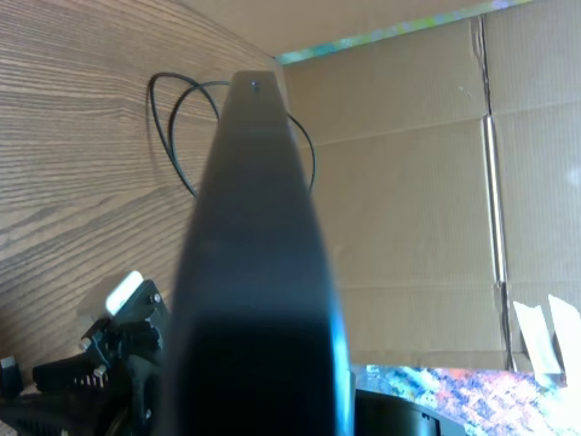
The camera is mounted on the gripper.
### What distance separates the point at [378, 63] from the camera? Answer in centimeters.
That's 94.8 cm.

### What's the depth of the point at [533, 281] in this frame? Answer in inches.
The depth is 36.9 in.

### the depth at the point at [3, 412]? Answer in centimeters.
The camera is 24.3 cm from the point at [3, 412].

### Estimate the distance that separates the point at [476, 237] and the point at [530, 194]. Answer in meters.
That's roughly 0.144 m.

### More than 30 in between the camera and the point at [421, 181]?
yes

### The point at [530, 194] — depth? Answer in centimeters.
The camera is 90.6 cm from the point at [530, 194].

